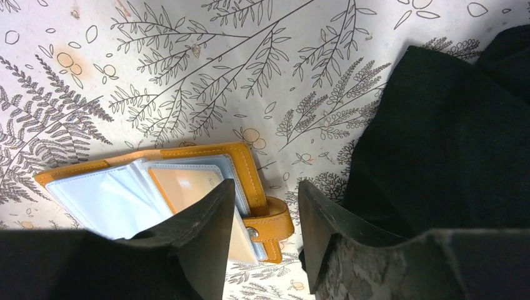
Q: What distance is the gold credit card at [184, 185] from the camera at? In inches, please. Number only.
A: 6.6
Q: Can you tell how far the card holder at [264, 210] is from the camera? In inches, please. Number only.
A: 6.7
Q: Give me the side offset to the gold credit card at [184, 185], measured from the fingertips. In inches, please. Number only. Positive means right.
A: -2.0
